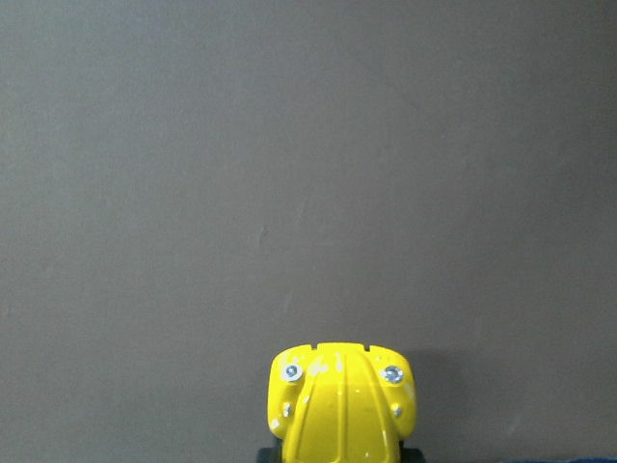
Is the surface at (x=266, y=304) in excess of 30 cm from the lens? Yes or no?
No
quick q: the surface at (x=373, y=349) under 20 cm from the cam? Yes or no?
Yes
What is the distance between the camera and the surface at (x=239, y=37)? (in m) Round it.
Approx. 0.20 m
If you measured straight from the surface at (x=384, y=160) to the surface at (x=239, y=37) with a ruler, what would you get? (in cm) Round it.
Approx. 8 cm
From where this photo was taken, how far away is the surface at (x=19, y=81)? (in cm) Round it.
Approx. 21 cm
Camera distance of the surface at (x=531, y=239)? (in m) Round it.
Approx. 0.19 m
